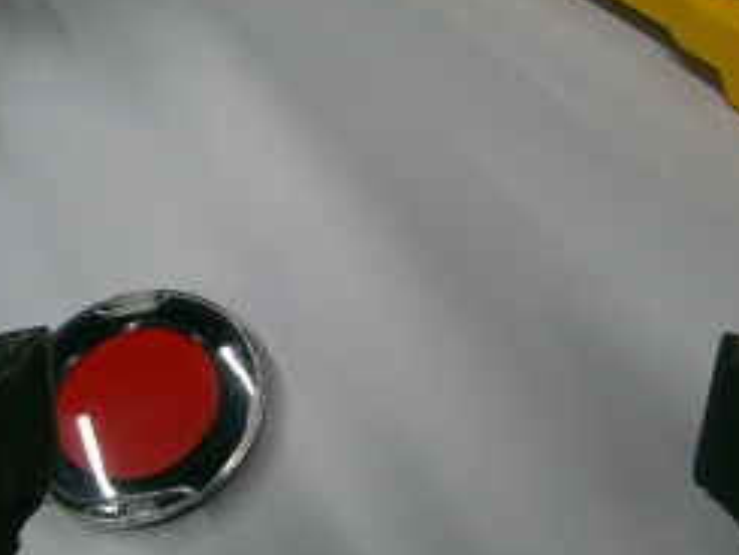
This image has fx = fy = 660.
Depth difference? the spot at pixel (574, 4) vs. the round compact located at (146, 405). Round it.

roughly 11cm

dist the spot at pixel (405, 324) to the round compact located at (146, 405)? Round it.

roughly 7cm

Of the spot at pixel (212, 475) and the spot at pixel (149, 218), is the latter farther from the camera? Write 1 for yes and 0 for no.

1

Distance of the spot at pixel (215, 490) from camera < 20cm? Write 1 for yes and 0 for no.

1

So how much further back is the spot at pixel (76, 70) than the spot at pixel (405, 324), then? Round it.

roughly 7cm

